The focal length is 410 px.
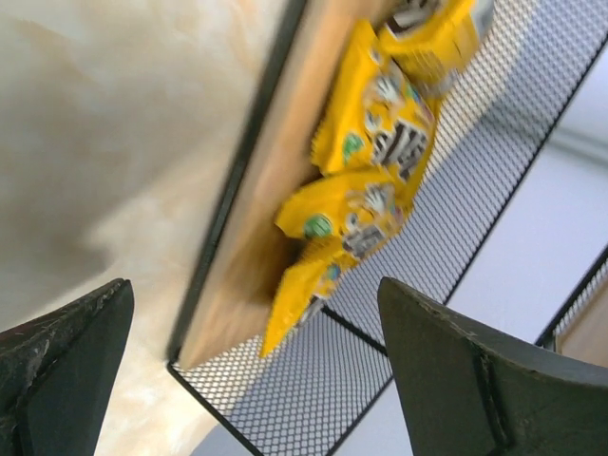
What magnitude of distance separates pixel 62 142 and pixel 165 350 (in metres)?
0.134

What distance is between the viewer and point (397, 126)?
208 millimetres

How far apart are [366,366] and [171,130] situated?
0.726 feet

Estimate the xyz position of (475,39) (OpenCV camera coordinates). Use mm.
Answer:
(86, -95, 215)

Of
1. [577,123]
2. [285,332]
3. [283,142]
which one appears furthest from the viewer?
[577,123]

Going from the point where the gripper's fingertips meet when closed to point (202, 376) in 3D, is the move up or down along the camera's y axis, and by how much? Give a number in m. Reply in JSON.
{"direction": "down", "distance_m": 0.058}

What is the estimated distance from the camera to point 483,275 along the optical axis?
1.627 ft

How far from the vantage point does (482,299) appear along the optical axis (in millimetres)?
477

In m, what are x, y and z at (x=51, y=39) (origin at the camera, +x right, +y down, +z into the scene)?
(-0.063, -0.047, 0.097)

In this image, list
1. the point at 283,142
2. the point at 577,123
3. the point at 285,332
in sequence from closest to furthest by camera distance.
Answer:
1. the point at 283,142
2. the point at 285,332
3. the point at 577,123

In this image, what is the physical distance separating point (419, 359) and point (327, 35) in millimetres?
126

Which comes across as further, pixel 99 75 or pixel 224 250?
pixel 224 250

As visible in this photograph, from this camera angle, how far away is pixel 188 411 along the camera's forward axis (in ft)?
0.905

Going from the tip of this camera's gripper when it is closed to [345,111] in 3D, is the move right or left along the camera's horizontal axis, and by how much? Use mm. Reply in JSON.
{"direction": "right", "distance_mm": 35}

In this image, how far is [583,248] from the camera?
513 millimetres

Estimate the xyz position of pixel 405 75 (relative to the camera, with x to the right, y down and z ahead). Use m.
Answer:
(0.047, -0.072, 0.198)

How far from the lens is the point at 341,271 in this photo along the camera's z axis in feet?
0.762

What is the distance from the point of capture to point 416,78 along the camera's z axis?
206 mm

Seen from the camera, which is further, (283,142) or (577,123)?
(577,123)

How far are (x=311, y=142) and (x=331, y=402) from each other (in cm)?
15.4

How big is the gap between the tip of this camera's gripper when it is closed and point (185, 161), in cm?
5.6

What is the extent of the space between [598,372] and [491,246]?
18.83 inches

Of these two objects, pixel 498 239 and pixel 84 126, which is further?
pixel 498 239

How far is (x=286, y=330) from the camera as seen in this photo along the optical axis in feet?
0.675

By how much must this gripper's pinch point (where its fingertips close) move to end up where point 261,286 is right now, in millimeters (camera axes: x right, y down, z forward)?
(-7, 11, 83)

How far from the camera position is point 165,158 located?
0.482ft
